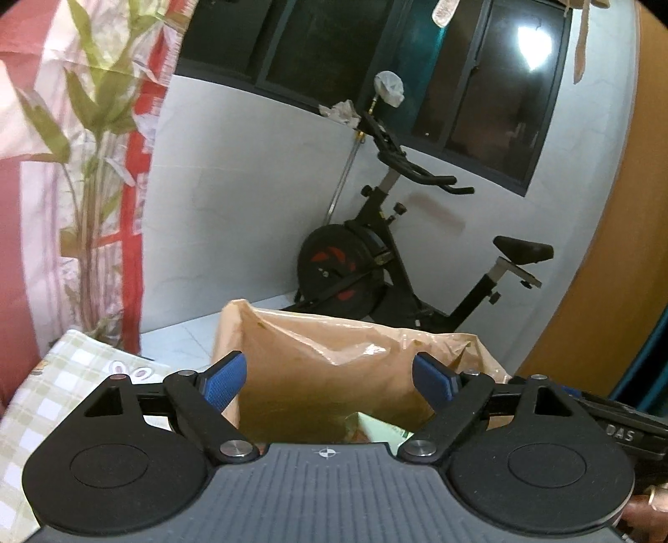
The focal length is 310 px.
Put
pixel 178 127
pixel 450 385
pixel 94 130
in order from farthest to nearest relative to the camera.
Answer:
pixel 178 127 → pixel 94 130 → pixel 450 385

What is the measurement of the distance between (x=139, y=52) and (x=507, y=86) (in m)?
1.563

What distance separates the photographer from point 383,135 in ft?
3.947

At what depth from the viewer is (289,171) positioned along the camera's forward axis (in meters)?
1.341

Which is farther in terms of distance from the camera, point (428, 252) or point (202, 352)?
point (428, 252)

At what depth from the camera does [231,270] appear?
53.89 inches

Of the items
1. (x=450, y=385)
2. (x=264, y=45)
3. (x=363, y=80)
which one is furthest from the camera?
(x=363, y=80)

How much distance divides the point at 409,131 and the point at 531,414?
5.929 feet

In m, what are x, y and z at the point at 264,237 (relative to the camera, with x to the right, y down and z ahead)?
(-0.291, -0.206, 1.432)

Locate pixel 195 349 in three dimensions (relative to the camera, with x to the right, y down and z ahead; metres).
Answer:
(-0.554, 0.285, 1.214)

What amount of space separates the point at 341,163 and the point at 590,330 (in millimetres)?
1389

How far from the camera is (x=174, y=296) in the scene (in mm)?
1185

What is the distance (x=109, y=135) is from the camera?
40.0cm

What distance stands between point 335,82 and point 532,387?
67.66 inches

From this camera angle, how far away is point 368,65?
148.6 cm

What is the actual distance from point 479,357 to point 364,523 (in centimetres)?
34.8

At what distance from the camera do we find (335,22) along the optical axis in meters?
1.208

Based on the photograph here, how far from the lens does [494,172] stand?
125.5 cm

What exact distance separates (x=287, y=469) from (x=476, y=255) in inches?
56.76

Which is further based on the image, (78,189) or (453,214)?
(453,214)

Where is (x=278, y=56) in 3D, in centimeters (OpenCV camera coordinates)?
(-21.3, -99.1, 110.1)

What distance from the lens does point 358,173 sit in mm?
1627

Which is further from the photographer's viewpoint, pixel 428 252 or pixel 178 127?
pixel 428 252
